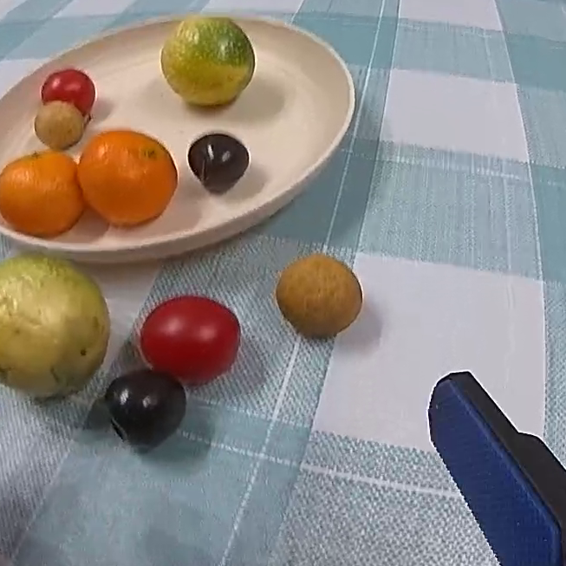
The breadth of the small tan fruit near (318, 291) is about 28mm.
The actual distance between the small tan fruit near (318, 291) and the small dark fruit near (145, 405) is close to 63mm.
Measured across, the small dark fruit near (145, 405) comes to 24mm.
The real-world width of the red tomato near (188, 338) is close to 30mm.
